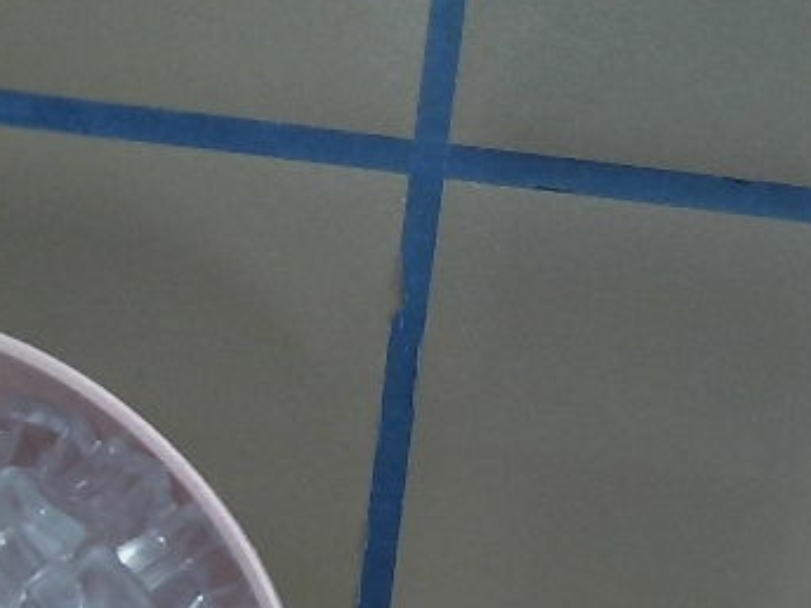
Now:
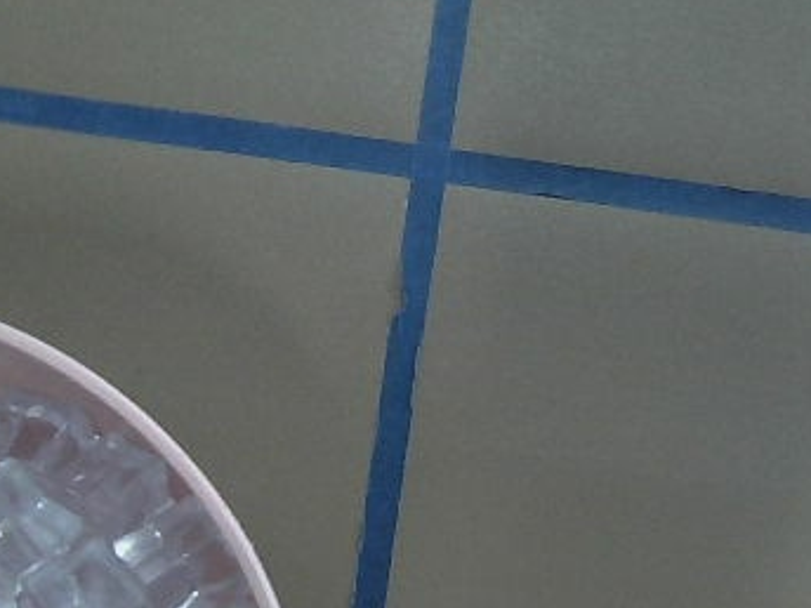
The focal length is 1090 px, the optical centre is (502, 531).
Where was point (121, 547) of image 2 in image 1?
[124, 553]
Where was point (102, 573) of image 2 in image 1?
[106, 580]
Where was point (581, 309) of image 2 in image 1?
[582, 304]
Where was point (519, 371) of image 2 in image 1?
[521, 367]
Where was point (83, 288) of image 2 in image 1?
[82, 291]
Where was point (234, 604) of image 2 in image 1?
out of view
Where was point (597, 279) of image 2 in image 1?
[598, 273]
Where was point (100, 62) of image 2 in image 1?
[94, 62]
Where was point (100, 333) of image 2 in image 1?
[100, 336]
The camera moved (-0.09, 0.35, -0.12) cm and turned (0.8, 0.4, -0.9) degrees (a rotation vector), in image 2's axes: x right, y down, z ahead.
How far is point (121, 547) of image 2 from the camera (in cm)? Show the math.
In image 1: (124, 553)
Lens distortion: small
Corrected for the turn = (124, 553) rotated by (-0.8, -0.4, 0.9) degrees = (115, 562)
Disparity in y = 562 - 547 = 15 px
Pixels from centre = 562 - 531 = 31 px
Depth = (focal length * move down - pixels from centre * move ahead) / disparity = (1090 * 0.35 - 31 * (-0.12)) / 15 = (381.5 - (-3.72)) / 15 = 385.22 / 15 = 25.7 cm
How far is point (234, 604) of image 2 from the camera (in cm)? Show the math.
In image 1: out of view, so can't triangulate
Depth by eye ≈ 26.2 cm
